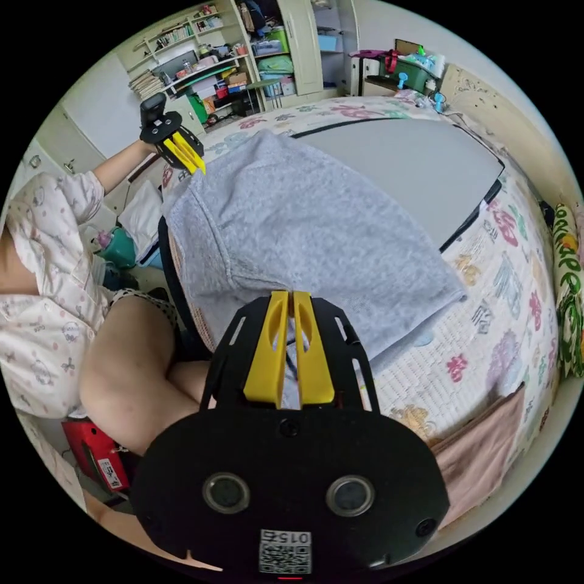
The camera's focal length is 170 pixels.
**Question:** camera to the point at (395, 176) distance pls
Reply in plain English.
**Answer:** The point at (395, 176) sits about 0.415 m away.

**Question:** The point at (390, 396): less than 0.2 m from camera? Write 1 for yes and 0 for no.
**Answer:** 0

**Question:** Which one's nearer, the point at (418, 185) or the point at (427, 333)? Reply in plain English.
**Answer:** The point at (427, 333), by the look of it.

